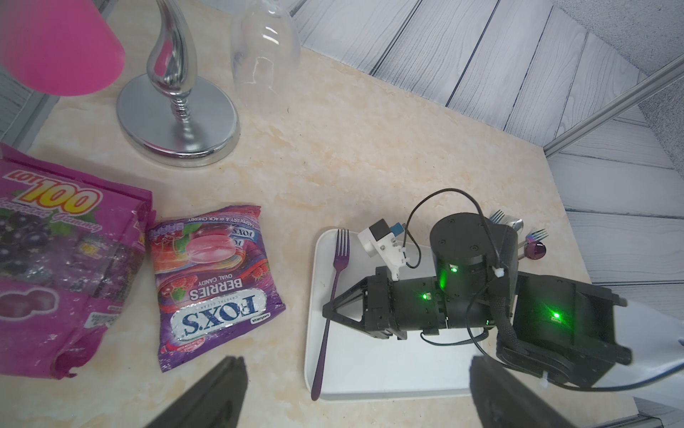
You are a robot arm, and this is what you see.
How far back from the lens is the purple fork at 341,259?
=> 36.1 cm
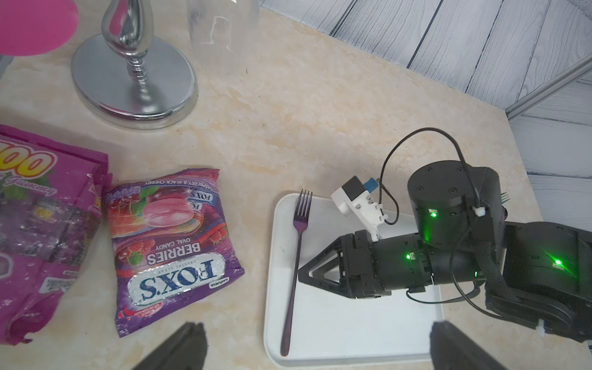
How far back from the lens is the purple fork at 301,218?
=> 35.9 cm
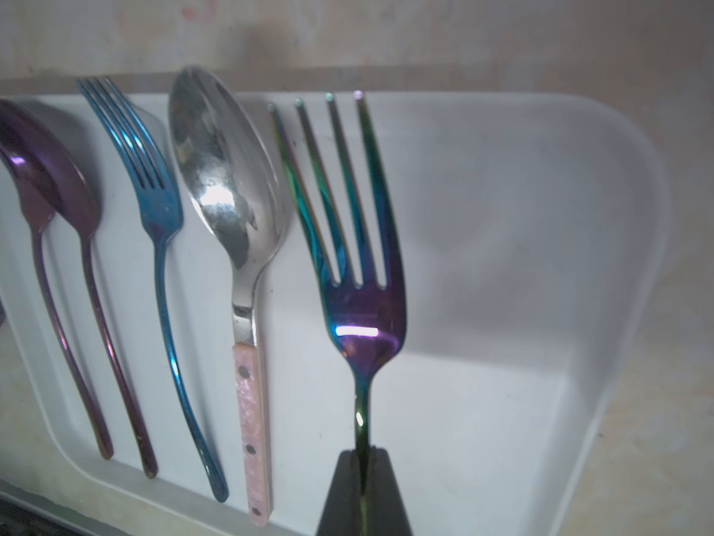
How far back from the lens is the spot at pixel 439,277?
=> 11.0 cm
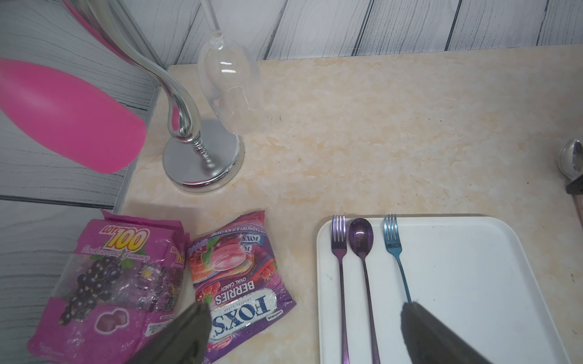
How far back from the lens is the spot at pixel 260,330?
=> 26.2 cm
